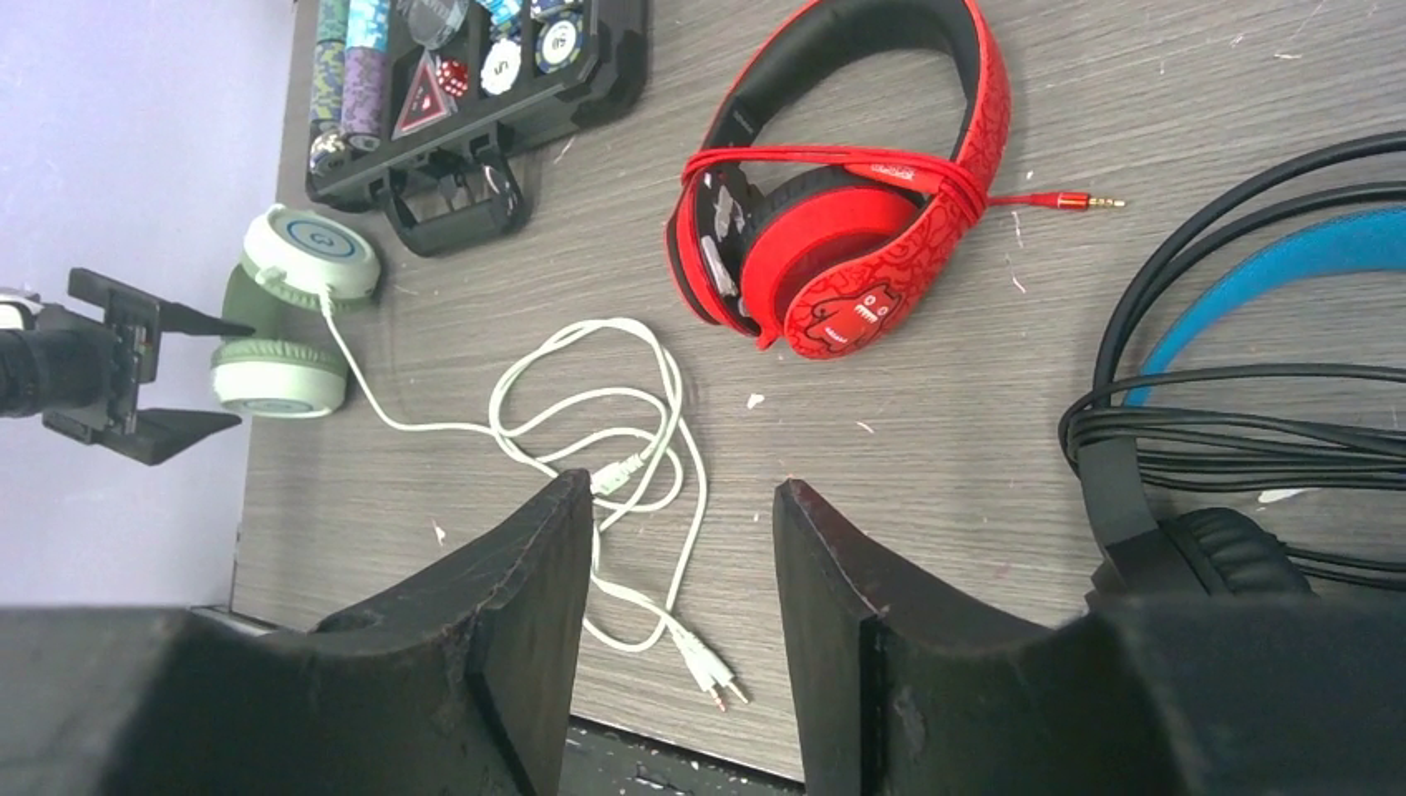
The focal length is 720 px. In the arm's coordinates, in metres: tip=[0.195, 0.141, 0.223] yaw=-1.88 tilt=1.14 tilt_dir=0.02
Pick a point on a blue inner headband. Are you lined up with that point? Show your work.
Blue inner headband: pixel (1355, 244)
Spot straight below the gripper: (961, 509)
Gap right in the image: about 0.143 m
Gap up in the image: about 0.090 m
Image right, in the arm's axes = (cos(yaw), sin(yaw)) = (cos(-1.88), sin(-1.88)) = (-0.304, -0.953)
Image up, in the arm's axes = (-sin(yaw), cos(yaw)) = (0.953, -0.304)
Move = gap right * image right + gap up * image up = 0.143 * (-0.304, -0.953) + 0.090 * (0.953, -0.304) = (0.042, -0.164) m
Target = tip + move = (0.195, 0.141) + (0.042, -0.164) = (0.237, -0.023) m
Distance to move = sqrt(0.042^2 + (-0.164)^2) = 0.169 m
Lined up (within 0.02 m)? 0.169 >= 0.02, so no
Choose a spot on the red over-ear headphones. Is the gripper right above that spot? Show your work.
Red over-ear headphones: pixel (808, 261)
Spot straight below the gripper: (961, 509)
Gap right in the image: about -0.036 m
Gap up in the image: about 0.102 m
Image right, in the arm's axes = (cos(yaw), sin(yaw)) = (cos(-1.88), sin(-1.88)) = (-0.304, -0.953)
Image up, in the arm's axes = (-sin(yaw), cos(yaw)) = (0.953, -0.304)
Move = gap right * image right + gap up * image up = -0.036 * (-0.304, -0.953) + 0.102 * (0.953, -0.304) = (0.108, 0.003) m
Target = tip + move = (0.195, 0.141) + (0.108, 0.003) = (0.303, 0.144) m
Distance to move = sqrt(0.108^2 + 0.003^2) = 0.108 m
Lined up (within 0.02 m)? 0.108 >= 0.02, so no
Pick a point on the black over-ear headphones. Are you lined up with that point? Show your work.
Black over-ear headphones: pixel (1202, 551)
Spot straight below the gripper: (961, 509)
Gap right in the image: about 0.090 m
Gap up in the image: about -0.014 m
Image right, in the arm's axes = (cos(yaw), sin(yaw)) = (cos(-1.88), sin(-1.88)) = (-0.304, -0.953)
Image up, in the arm's axes = (-sin(yaw), cos(yaw)) = (0.953, -0.304)
Move = gap right * image right + gap up * image up = 0.090 * (-0.304, -0.953) + (-0.014) * (0.953, -0.304) = (-0.041, -0.082) m
Target = tip + move = (0.195, 0.141) + (-0.041, -0.082) = (0.154, 0.059) m
Distance to move = sqrt((-0.041)^2 + (-0.082)^2) = 0.092 m
Lined up (within 0.02 m)? 0.092 >= 0.02, so no
